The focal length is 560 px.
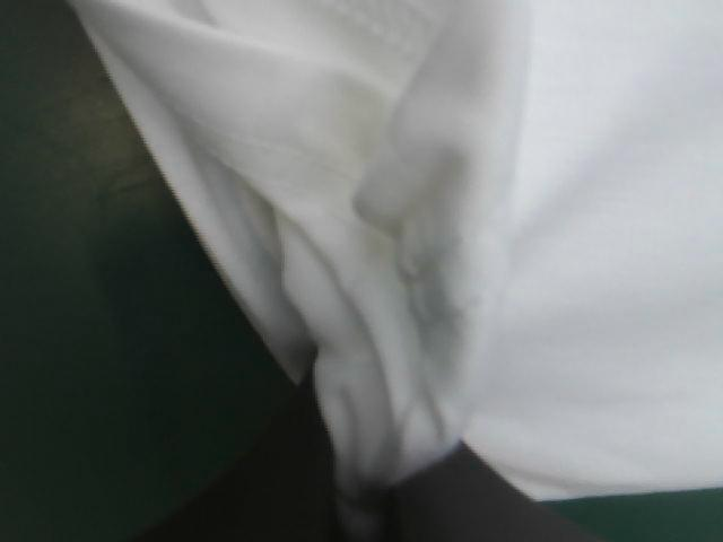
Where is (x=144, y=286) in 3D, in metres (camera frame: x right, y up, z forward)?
(-0.041, -0.008, 0.108)

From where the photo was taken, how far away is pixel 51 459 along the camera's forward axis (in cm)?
12.4

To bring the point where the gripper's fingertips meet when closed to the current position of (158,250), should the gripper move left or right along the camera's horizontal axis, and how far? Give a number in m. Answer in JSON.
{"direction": "left", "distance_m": 0.039}

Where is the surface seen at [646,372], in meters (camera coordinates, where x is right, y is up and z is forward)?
(0.060, -0.027, 0.117)

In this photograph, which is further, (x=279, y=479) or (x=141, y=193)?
(x=141, y=193)

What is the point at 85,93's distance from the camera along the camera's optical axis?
3.70 inches

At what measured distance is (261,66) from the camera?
90 mm

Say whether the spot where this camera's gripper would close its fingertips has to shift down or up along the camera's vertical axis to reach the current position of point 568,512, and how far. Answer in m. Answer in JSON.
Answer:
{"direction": "down", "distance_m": 0.032}

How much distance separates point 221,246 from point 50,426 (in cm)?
5.9

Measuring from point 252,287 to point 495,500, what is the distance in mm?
57

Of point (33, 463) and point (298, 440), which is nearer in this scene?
point (298, 440)

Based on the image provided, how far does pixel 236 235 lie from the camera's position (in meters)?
0.101

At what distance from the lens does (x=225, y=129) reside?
0.093m

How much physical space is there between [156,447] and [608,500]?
0.340ft

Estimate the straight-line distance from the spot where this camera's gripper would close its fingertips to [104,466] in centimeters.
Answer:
6.0

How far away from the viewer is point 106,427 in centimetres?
12.1

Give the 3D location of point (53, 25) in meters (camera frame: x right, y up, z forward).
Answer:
(-0.048, 0.035, 0.090)

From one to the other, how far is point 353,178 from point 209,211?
2.6cm

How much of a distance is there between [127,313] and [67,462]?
42 millimetres

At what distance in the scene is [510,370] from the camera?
0.112m

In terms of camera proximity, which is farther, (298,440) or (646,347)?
(646,347)

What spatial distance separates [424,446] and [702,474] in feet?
0.267

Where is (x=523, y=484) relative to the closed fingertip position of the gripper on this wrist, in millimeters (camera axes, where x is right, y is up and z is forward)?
(35, -22, 4)

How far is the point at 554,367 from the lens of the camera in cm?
11.3

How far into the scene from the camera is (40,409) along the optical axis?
0.119m
